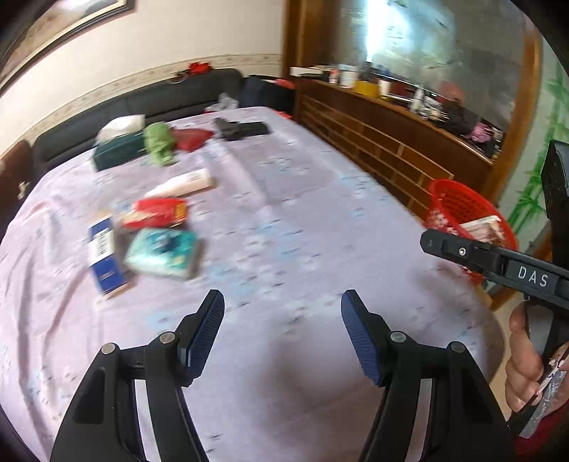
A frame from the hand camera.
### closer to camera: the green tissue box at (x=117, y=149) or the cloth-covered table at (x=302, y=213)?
Looking at the green tissue box at (x=117, y=149) and the cloth-covered table at (x=302, y=213), the camera sits closer to the cloth-covered table.

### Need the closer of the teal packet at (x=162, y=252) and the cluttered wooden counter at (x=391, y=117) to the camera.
Between the teal packet at (x=162, y=252) and the cluttered wooden counter at (x=391, y=117), the one closer to the camera is the teal packet.

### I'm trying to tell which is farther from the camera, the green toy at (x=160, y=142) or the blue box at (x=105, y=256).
Looking at the green toy at (x=160, y=142) and the blue box at (x=105, y=256), the one further back is the green toy.

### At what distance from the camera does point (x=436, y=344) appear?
The range from the camera to point (x=436, y=344) is 16 centimetres.

